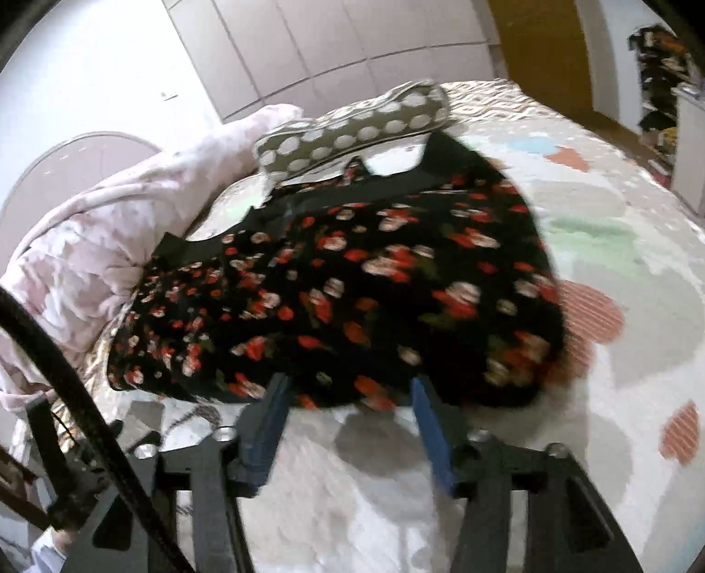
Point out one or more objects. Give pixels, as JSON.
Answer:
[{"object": "headboard", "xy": [81, 169]}]

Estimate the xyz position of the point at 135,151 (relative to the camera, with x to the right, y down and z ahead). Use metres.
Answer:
(-1.258, -0.821, 1.145)

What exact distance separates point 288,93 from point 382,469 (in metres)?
2.280

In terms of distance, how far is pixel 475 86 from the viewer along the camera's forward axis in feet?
2.703

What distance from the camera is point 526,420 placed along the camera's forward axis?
12.1 cm

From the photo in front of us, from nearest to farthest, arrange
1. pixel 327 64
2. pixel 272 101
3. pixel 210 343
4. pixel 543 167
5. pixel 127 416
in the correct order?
pixel 210 343
pixel 127 416
pixel 543 167
pixel 327 64
pixel 272 101

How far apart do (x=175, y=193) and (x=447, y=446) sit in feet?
2.223

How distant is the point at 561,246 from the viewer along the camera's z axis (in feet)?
0.637

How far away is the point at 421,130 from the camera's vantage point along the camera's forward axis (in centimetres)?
48.4

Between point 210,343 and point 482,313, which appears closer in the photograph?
point 482,313

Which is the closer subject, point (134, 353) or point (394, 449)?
point (394, 449)

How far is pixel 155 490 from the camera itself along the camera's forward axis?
0.043 meters

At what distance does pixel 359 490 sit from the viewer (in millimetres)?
125

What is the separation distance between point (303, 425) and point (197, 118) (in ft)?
7.740

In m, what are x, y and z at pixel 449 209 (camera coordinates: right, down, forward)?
(0.071, -0.057, 0.193)

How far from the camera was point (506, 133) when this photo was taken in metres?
0.409

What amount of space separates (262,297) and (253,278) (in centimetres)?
3.4

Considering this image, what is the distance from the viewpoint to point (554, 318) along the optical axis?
4.82 inches
